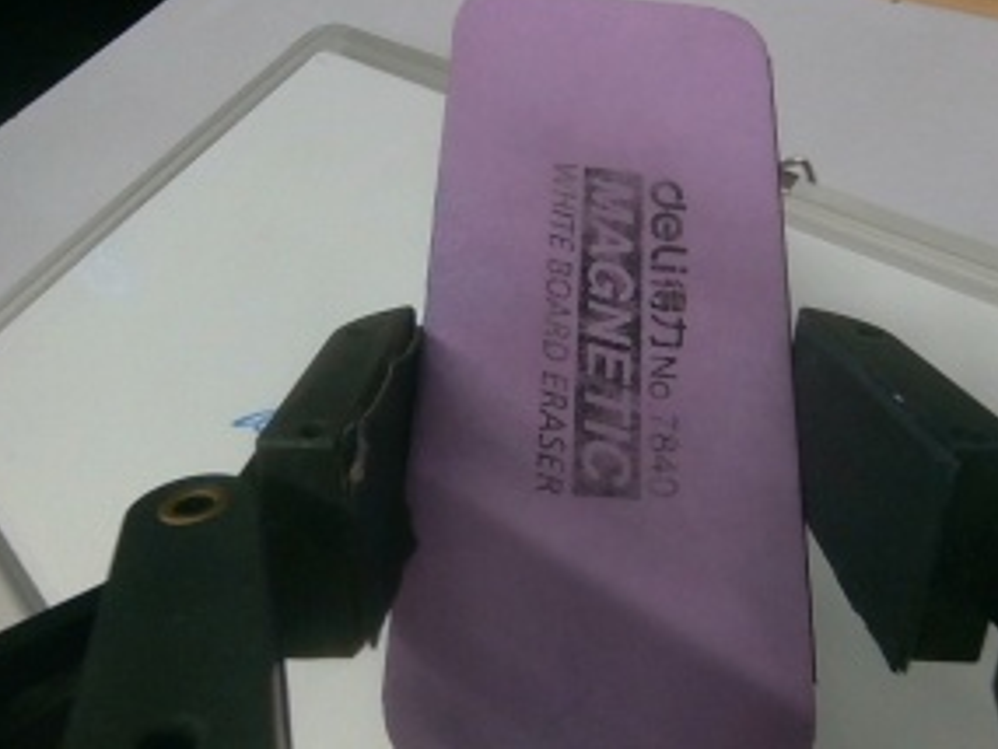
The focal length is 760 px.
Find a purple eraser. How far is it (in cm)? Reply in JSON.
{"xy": [604, 621], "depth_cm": 8.3}
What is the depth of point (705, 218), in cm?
9.9
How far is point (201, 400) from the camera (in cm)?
26.6
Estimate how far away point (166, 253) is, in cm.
31.8
